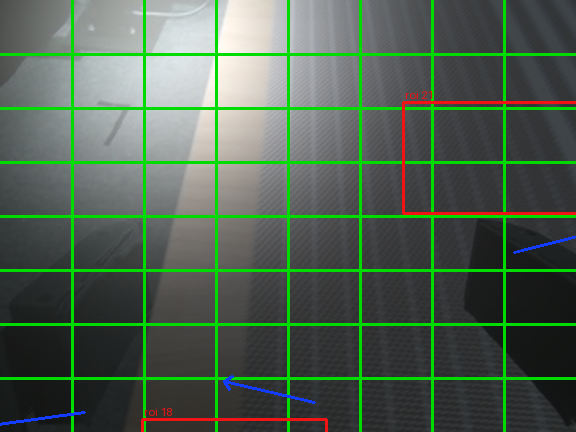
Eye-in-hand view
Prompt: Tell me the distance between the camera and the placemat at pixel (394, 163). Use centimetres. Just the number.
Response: 19.4

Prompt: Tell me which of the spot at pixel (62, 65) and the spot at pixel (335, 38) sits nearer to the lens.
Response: spot at pixel (335, 38)

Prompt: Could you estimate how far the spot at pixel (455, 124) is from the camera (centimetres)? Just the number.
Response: 21.0

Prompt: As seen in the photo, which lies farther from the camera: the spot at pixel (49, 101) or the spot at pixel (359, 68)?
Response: spot at pixel (49, 101)

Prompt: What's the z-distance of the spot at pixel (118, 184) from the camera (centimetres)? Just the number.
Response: 98.9

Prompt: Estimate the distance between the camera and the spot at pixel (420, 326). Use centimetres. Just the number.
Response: 15.0

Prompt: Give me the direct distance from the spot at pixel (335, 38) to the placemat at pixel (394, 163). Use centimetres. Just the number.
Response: 10.3

